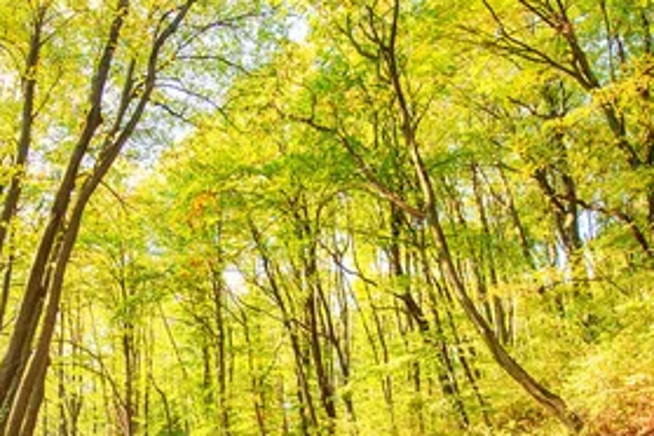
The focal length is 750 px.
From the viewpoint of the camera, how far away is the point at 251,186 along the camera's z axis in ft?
79.8

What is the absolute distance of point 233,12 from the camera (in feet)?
58.8

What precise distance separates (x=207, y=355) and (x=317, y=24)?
19.5 m

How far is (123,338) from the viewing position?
114ft

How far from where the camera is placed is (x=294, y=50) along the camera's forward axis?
18.3 m

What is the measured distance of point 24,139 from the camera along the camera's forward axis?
17.0 metres

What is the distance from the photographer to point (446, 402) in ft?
62.9

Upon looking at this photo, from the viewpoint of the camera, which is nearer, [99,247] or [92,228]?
[92,228]

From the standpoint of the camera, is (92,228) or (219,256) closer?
(92,228)

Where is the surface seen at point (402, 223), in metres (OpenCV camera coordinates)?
(2.15, 0.22, 22.19)

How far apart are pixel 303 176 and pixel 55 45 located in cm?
713

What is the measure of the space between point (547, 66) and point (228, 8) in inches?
286

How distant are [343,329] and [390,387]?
710 centimetres

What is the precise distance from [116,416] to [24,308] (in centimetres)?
2556

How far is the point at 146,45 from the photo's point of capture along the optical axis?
17519mm

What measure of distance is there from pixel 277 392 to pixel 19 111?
65.7ft

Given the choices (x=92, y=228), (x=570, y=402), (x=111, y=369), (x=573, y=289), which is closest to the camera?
(x=570, y=402)

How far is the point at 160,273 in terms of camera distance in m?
29.5

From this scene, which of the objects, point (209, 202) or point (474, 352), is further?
point (209, 202)

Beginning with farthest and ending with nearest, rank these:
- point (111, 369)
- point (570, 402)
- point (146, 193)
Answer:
point (111, 369) → point (146, 193) → point (570, 402)

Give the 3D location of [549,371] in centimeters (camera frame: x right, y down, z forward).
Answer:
(486, 340, 1656)

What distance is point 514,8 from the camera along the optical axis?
16.6 meters

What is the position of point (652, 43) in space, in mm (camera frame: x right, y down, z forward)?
(7613, -4028, 18730)
